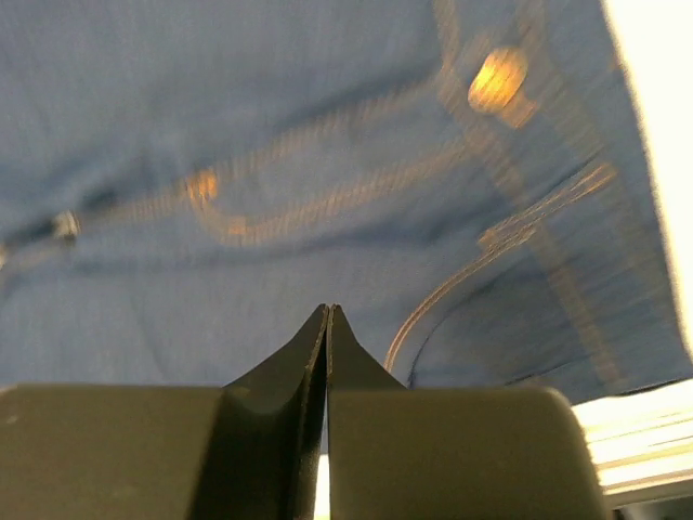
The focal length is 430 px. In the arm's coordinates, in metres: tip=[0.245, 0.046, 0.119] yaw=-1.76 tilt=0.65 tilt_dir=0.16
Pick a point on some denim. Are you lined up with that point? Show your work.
Denim: at (271, 271)
Going straight down, the gripper lands at: (383, 244)
Offset right in the image: about -0.071 m
Offset up in the image: about -0.022 m
Image right, in the arm's axes = (cos(yaw), sin(yaw)) = (cos(-1.76), sin(-1.76)) = (-0.188, -0.982)
Image up, in the arm's axes = (-sin(yaw), cos(yaw)) = (0.982, -0.188)
Move = offset right * image right + offset up * image up = -0.071 * (-0.188, -0.982) + (-0.022) * (0.982, -0.188) = (-0.008, 0.074) m
Target = tip + move = (0.245, 0.046) + (-0.008, 0.074) = (0.237, 0.120) m
Length of the move = sqrt((-0.008)^2 + 0.074^2) = 0.074 m
Lined up (within 0.02 m)? 0.074 >= 0.02, so no
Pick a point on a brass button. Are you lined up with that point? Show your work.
Brass button: at (496, 78)
Going straight down, the gripper lands at: (383, 244)
Offset right in the image: about 0.056 m
Offset up in the image: about 0.090 m
Image right, in the arm's axes = (cos(yaw), sin(yaw)) = (cos(-1.76), sin(-1.76)) = (-0.188, -0.982)
Image up, in the arm's axes = (-sin(yaw), cos(yaw)) = (0.982, -0.188)
Move = offset right * image right + offset up * image up = 0.056 * (-0.188, -0.982) + 0.090 * (0.982, -0.188) = (0.078, -0.072) m
Target = tip + move = (0.245, 0.046) + (0.078, -0.072) = (0.323, -0.026) m
Length of the move = sqrt(0.078^2 + (-0.072)^2) = 0.106 m
Lined up (within 0.02 m)? 0.106 >= 0.02, so no
